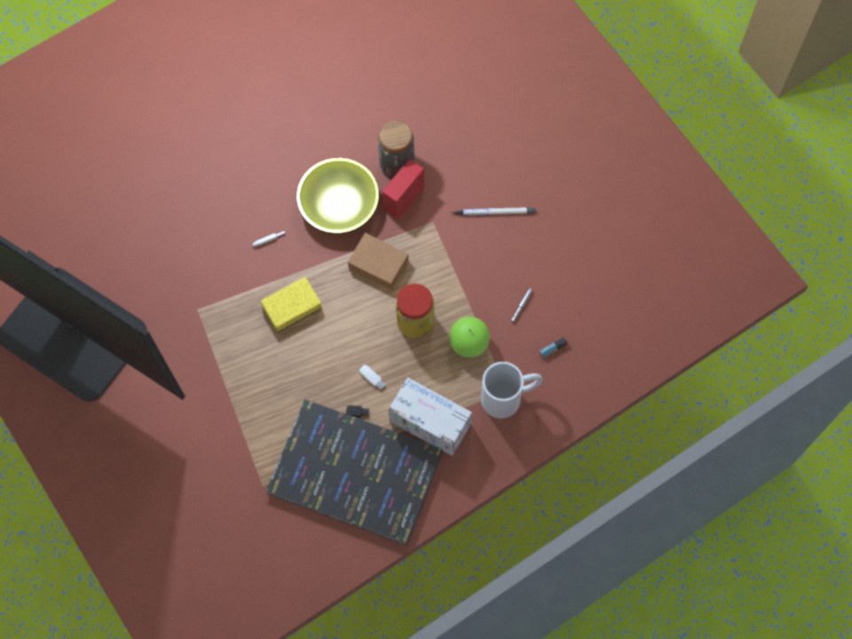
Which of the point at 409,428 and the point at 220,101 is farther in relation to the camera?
the point at 220,101

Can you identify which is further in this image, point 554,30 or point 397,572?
point 397,572

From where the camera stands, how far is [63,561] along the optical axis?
3059mm

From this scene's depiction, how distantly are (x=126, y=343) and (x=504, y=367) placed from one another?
24.16 inches

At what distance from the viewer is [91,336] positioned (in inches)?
94.04

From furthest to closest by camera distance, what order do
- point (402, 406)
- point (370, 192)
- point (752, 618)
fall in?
point (752, 618) > point (370, 192) > point (402, 406)

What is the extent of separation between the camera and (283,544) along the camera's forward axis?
7.851ft

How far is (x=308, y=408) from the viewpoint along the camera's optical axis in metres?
2.454

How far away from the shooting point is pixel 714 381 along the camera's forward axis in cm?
317.9

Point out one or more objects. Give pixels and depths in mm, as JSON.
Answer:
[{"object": "sponge", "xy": [291, 304], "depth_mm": 2505}, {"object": "USB stick", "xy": [372, 377], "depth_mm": 2480}]

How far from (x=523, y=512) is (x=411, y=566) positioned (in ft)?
0.860

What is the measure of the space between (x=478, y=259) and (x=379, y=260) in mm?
177

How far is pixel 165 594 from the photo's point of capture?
7.767 ft

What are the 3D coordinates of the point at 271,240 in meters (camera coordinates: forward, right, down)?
(2.572, -0.273, -0.138)

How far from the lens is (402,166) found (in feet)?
8.415

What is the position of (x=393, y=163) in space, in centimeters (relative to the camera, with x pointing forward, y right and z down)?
(255.2, -5.7, -27.2)

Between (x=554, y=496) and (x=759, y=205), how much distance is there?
831mm

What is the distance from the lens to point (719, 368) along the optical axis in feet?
10.462
